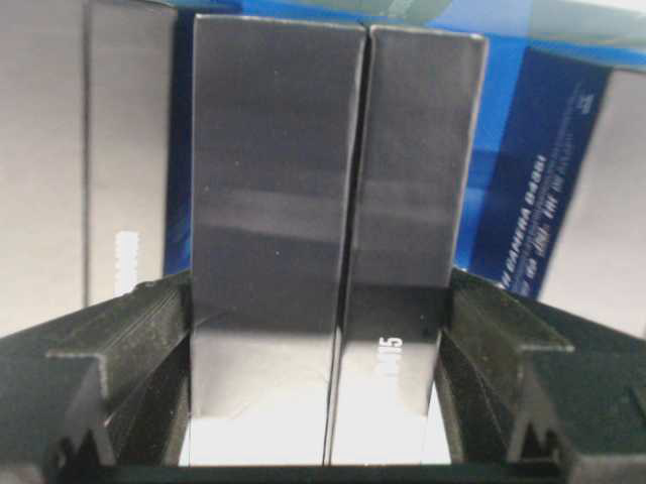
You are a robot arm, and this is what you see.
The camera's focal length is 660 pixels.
Query: What depth does the camera see pixel <253, 100> at?
1: 0.114 meters 2: 0.193 meters
Result: 1
Query: Distance of pixel <578, 463> from the lens?
1: 0.109 meters 2: 0.153 meters 3: 0.077 meters 4: 0.055 meters
Result: 3
Query: pixel <158, 367> vs pixel <68, 148>, which is further away
1: pixel <158, 367> 2: pixel <68, 148>
Result: 2
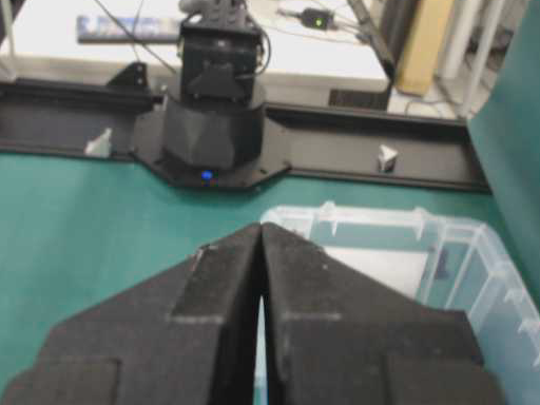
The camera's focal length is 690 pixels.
Query: What depth does the camera see pixel <135, 365> at?
1: 0.042 meters 2: 0.151 meters 3: 0.287 meters 4: 0.080 meters
Result: 4
Query: Distance of pixel <164, 180> from the lens?
1: 0.472 meters 2: 1.458 meters 3: 0.829 meters 4: 2.564 meters
Result: 3
Query: pixel <132, 123> vs pixel <233, 98>, which is further away
1: pixel <233, 98> 2: pixel <132, 123>
Result: 2
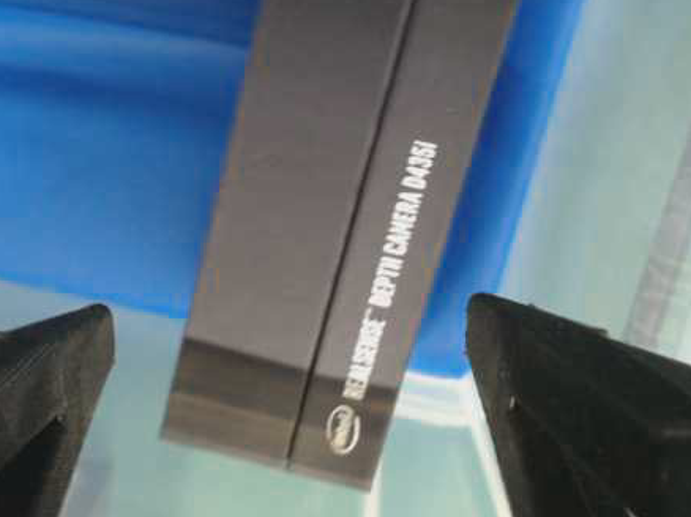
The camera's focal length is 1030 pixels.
Query: What depth does the camera see pixel <516, 191> at?
1: 0.314 meters 2: 0.200 meters 3: 0.127 meters
Result: 1
Query: Distance of pixel <298, 128> from the lens?
1: 0.085 meters 2: 0.137 meters 3: 0.053 meters 4: 0.221 meters
Result: 4
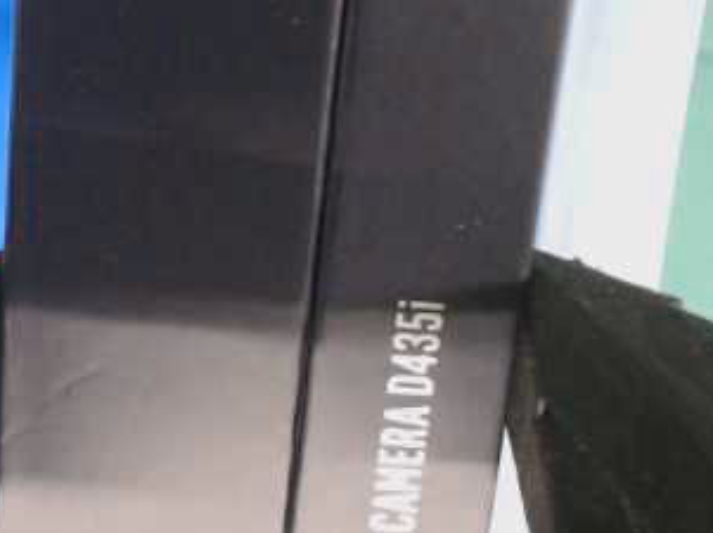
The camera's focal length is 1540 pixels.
Query: What depth does the camera see pixel <275, 259> at?
1: 0.037 meters 2: 0.073 meters 3: 0.147 meters
Result: 3
Query: Distance of pixel <548, 13> from the lens?
1: 0.068 meters 2: 0.141 meters
Result: 2
